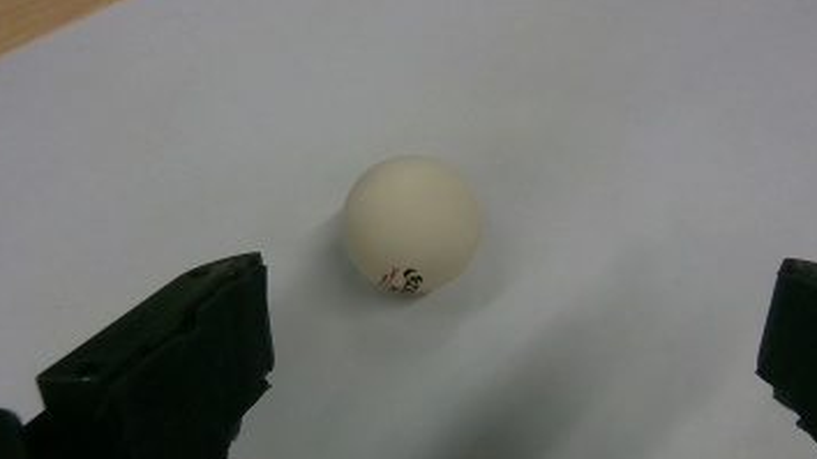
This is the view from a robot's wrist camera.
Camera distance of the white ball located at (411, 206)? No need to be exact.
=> 13cm
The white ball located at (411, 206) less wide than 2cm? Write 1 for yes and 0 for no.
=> 0
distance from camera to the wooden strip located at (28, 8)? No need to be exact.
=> 24cm
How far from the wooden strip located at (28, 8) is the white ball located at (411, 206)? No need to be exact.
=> 25cm
